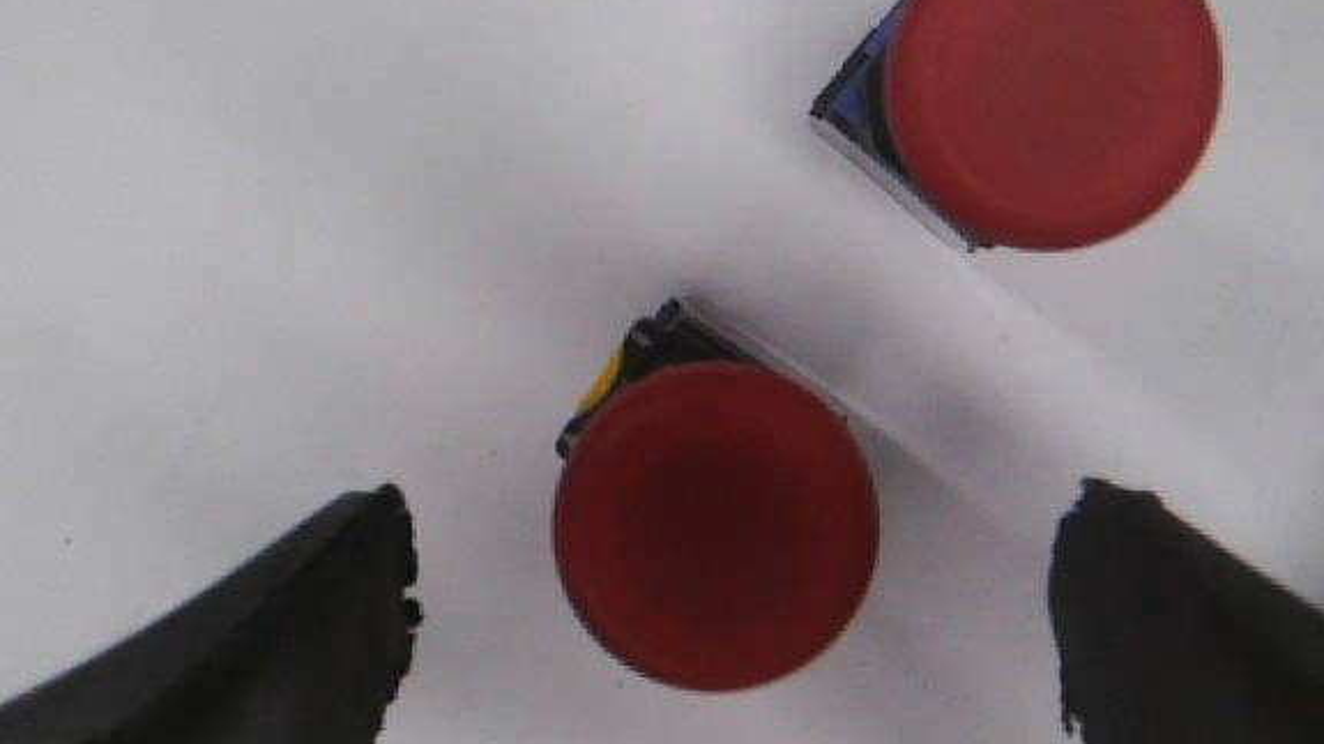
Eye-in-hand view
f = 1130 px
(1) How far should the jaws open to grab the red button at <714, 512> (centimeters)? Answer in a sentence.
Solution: A gripper closing on the red button at <714, 512> needs an opening of about 3.8 cm.
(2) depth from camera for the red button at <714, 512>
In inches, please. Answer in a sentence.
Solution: The red button at <714, 512> lies at roughly 5.2 in from the camera.
